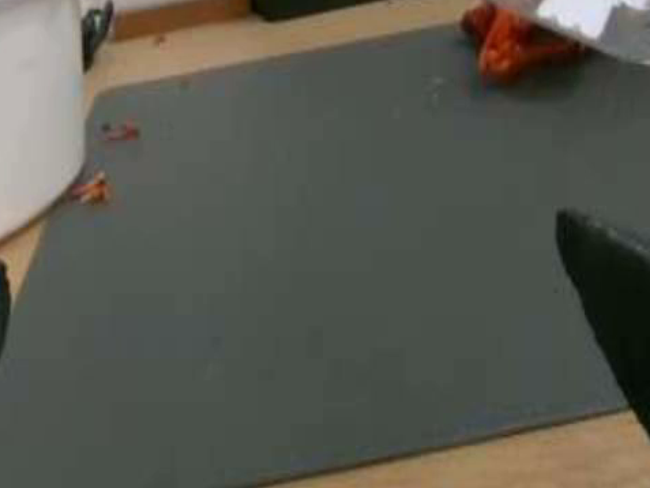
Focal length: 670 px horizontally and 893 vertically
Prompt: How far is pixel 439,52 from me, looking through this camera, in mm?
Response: 476 mm

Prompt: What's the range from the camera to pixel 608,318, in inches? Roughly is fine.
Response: 4 in

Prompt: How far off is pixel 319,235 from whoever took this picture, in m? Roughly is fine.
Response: 0.27 m

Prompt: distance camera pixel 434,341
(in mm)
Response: 205 mm

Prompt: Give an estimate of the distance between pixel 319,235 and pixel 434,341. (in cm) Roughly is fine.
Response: 8 cm

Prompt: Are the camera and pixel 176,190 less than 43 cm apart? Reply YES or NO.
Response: YES

